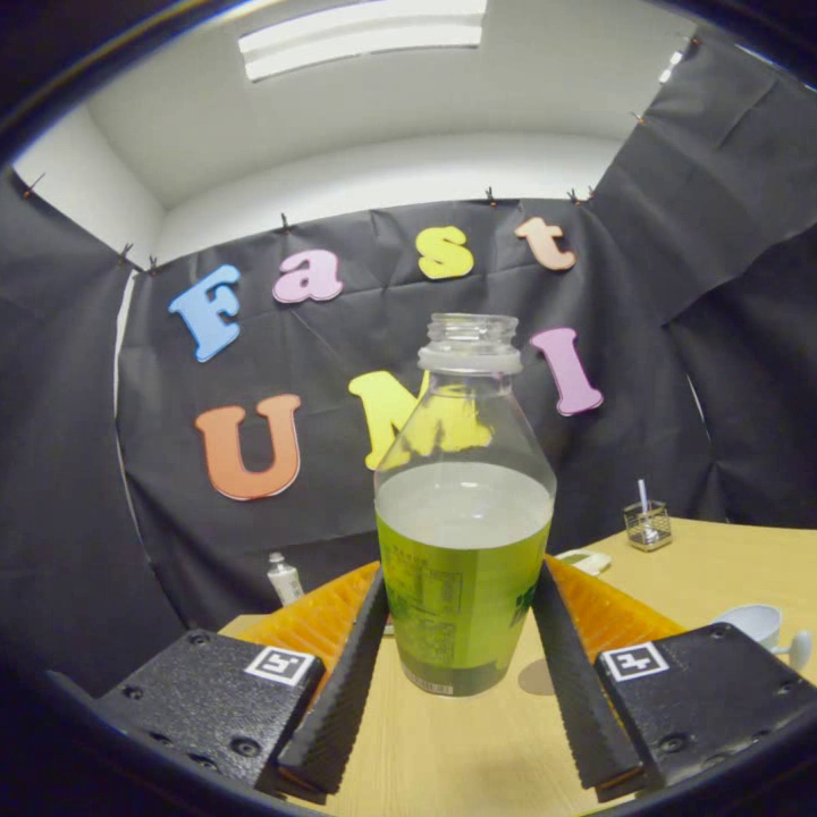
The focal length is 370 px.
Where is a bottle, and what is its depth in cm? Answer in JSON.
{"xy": [465, 486], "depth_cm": 10.7}
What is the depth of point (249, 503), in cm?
76.7
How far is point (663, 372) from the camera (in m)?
1.07
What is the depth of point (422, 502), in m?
0.11
